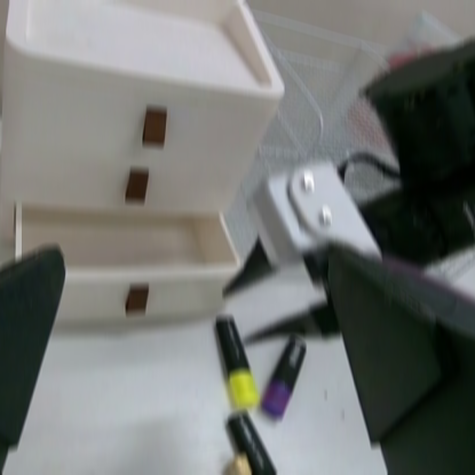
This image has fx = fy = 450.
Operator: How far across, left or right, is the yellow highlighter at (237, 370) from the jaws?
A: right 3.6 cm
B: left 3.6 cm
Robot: A
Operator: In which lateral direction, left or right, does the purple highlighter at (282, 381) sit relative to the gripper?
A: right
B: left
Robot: A
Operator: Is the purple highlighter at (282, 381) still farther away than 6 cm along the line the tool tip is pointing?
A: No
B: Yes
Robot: B
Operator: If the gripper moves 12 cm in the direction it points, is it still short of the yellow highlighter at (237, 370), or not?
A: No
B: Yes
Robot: A
